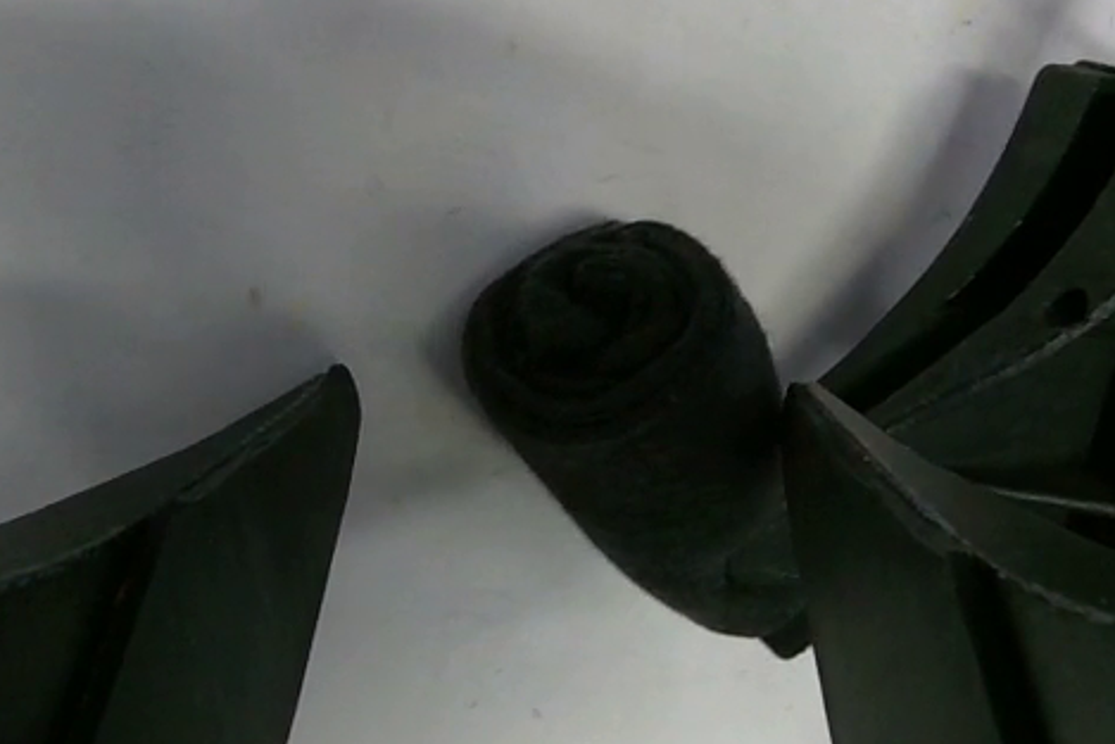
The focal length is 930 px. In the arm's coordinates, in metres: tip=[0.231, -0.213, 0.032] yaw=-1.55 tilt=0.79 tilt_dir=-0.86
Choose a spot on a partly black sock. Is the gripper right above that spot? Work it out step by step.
Partly black sock: at (619, 364)
Where the gripper would land: (547, 386)
Error right in the image ≈ 0.011 m
Error up in the image ≈ 0.003 m
Image right, in the arm's axes = (cos(yaw), sin(yaw)) = (cos(-1.55), sin(-1.55)) = (0.021, -1.000)
Image up, in the arm's axes = (-sin(yaw), cos(yaw)) = (1.000, 0.021)
Move = error right · image right + error up · image up = 0.011 · (0.021, -1.000) + 0.003 · (1.000, 0.021) = (0.003, -0.011) m
Target = tip + move = (0.231, -0.213) + (0.003, -0.011) = (0.234, -0.224) m
Length of the move = √(0.003² + (-0.011)²) = 0.011 m
Lined up (within 0.02 m)? 0.011 < 0.02, so yes
